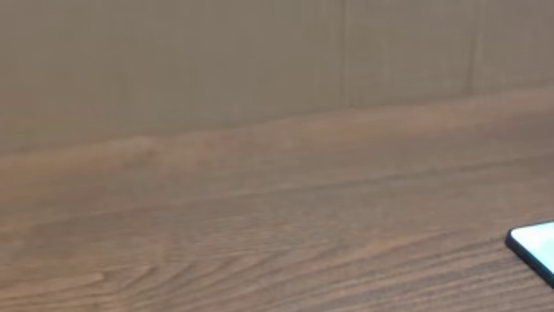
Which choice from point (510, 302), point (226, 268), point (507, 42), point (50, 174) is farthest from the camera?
point (507, 42)

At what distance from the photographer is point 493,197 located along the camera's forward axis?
0.458 metres

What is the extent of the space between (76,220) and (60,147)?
0.572 feet

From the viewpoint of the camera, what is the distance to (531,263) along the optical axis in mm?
377

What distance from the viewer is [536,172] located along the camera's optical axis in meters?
0.490

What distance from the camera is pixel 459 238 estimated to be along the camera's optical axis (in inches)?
16.20

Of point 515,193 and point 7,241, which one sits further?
point 515,193

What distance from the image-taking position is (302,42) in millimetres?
609

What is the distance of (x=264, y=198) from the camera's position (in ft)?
1.552

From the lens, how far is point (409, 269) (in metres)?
0.380

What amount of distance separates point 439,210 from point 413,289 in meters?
0.101

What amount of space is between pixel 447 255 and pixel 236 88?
0.315 metres

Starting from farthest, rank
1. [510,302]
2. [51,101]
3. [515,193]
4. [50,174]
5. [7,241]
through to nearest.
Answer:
[51,101] → [50,174] → [515,193] → [7,241] → [510,302]

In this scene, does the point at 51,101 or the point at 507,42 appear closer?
the point at 51,101

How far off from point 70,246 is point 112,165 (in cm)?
14.6

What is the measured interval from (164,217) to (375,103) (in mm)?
308

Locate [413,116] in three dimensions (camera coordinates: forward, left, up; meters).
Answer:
(0.614, -0.145, 0.042)

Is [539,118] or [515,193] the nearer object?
[515,193]

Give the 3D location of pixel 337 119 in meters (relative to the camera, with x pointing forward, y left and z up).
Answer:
(0.618, -0.064, 0.039)

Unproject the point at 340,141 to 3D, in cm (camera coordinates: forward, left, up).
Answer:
(56.6, -6.2, 1.4)

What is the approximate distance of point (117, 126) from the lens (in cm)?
61.2

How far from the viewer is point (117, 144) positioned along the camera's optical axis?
598 mm

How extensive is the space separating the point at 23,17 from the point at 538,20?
560 millimetres
